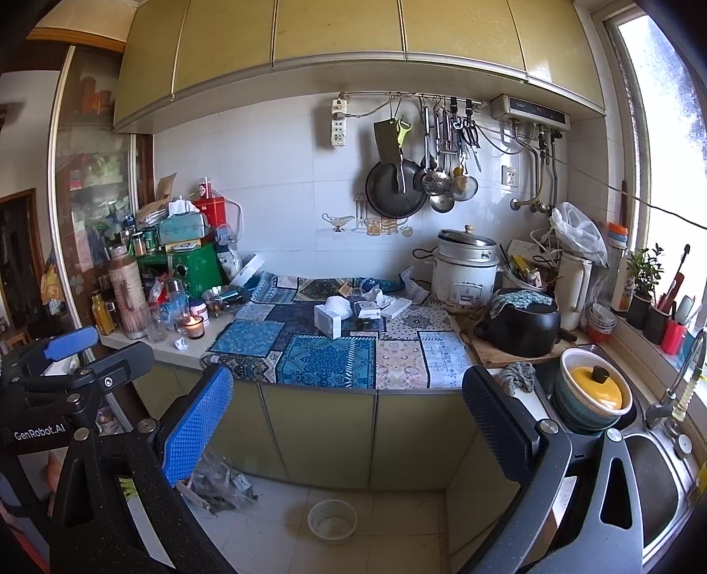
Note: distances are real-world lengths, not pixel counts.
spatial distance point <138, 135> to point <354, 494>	195.1 centimetres.
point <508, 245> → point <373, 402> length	85.6 centimetres.
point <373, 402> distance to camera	68.3 centimetres.
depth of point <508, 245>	100.0 centimetres.
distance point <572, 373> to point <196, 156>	159.7 centimetres.
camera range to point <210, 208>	99.2 centimetres.
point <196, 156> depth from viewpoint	98.6 centimetres.
